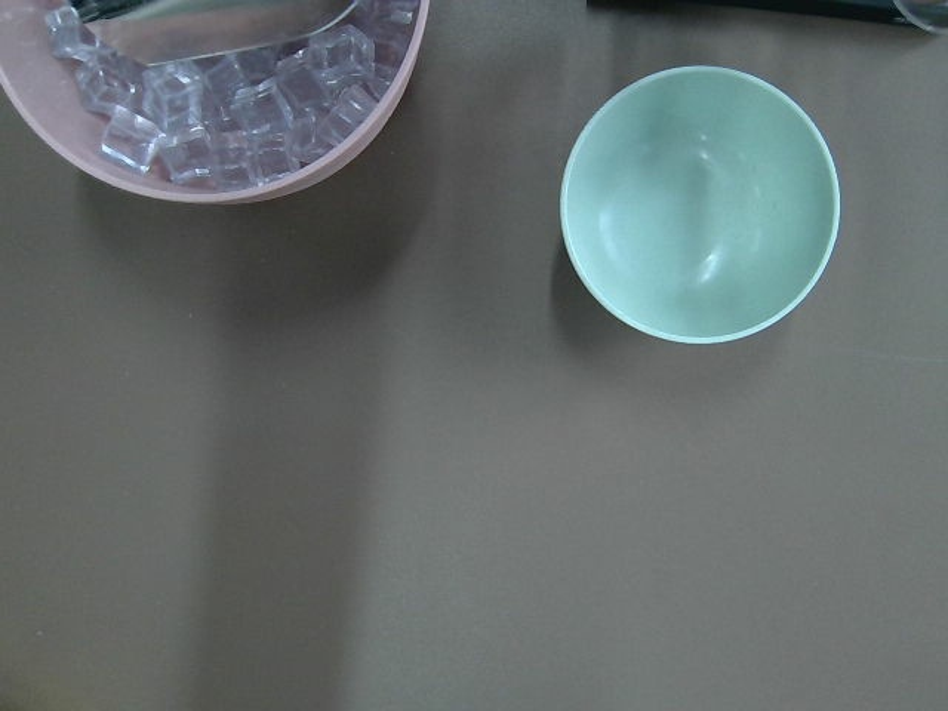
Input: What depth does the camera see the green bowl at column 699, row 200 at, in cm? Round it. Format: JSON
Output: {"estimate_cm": 39}
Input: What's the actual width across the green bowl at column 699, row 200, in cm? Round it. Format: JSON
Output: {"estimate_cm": 14}
